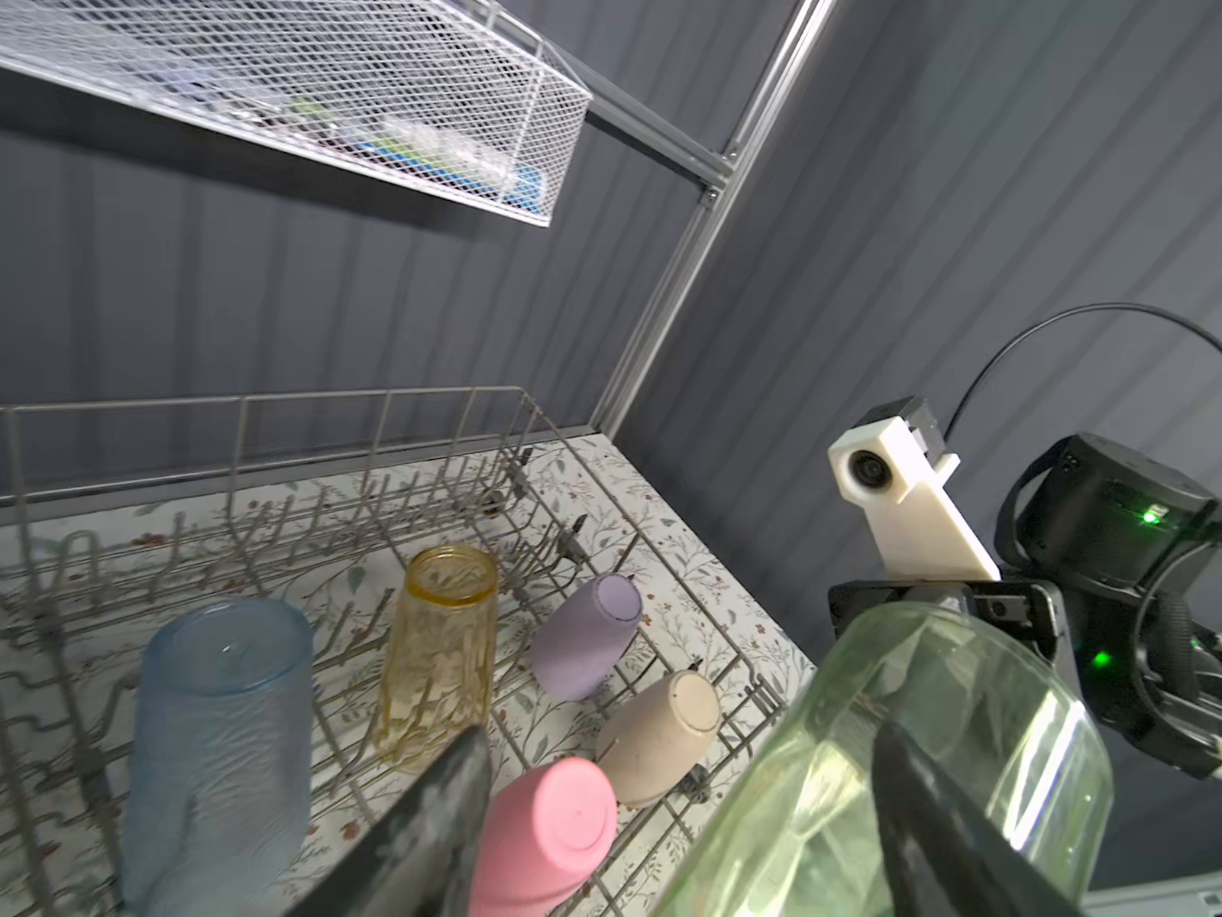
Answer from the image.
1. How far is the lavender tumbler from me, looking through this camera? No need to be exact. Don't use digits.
Forty-five centimetres
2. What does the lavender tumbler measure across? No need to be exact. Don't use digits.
Seven centimetres
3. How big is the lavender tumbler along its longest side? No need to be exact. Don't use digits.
Thirteen centimetres
